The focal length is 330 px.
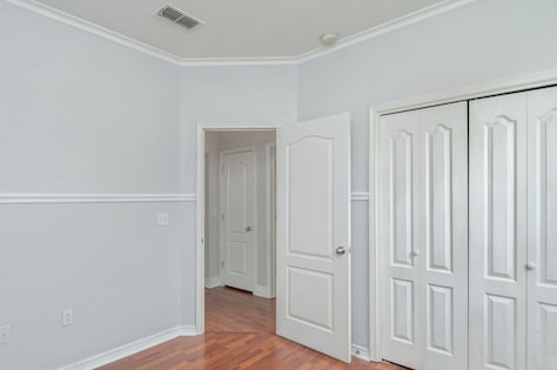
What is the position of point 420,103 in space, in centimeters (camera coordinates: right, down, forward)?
(102, -58, 258)

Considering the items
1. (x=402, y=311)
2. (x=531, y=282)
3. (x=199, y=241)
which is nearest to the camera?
(x=531, y=282)

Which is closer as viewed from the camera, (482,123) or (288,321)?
(482,123)

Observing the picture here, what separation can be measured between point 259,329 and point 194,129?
212 cm

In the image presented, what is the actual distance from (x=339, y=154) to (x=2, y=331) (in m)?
2.74

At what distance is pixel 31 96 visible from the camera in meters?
2.16

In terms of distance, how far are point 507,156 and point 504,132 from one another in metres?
0.16

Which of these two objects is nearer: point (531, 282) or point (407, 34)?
point (531, 282)

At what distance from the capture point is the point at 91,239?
2419 mm

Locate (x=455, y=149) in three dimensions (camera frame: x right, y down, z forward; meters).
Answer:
(1.22, -0.24, 2.46)

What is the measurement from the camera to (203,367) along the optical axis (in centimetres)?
243

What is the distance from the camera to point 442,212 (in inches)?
98.2

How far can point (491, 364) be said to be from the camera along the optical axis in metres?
2.25

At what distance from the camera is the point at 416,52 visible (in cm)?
266

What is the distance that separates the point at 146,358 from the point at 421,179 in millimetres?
2624

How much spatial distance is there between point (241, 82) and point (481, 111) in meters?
1.98

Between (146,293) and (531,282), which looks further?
(146,293)

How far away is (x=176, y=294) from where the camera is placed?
307 cm

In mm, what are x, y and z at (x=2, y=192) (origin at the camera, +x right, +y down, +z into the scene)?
(-1830, 45, 1986)

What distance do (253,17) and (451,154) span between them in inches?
69.5

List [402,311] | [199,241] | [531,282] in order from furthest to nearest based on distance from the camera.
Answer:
[199,241] > [402,311] > [531,282]

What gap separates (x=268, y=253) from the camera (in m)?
4.50

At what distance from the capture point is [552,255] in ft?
6.92
